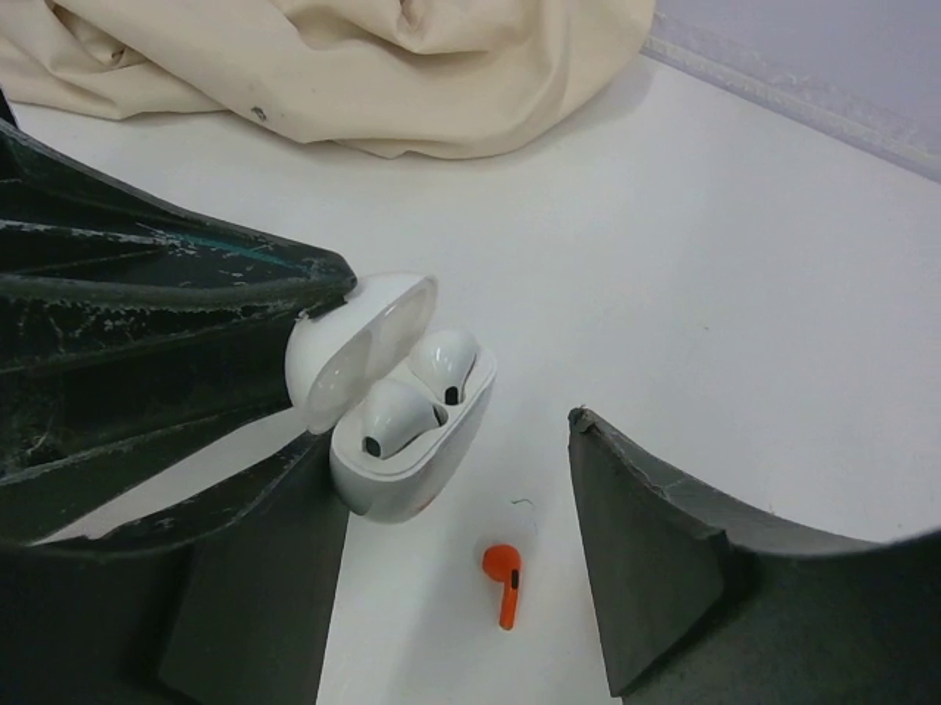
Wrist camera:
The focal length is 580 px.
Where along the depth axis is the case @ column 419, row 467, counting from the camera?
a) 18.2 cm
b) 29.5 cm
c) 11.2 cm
c) 11.2 cm
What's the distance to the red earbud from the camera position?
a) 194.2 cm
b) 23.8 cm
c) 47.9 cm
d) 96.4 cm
b) 23.8 cm
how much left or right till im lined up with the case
0.8 cm left.
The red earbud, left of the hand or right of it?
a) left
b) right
b) right
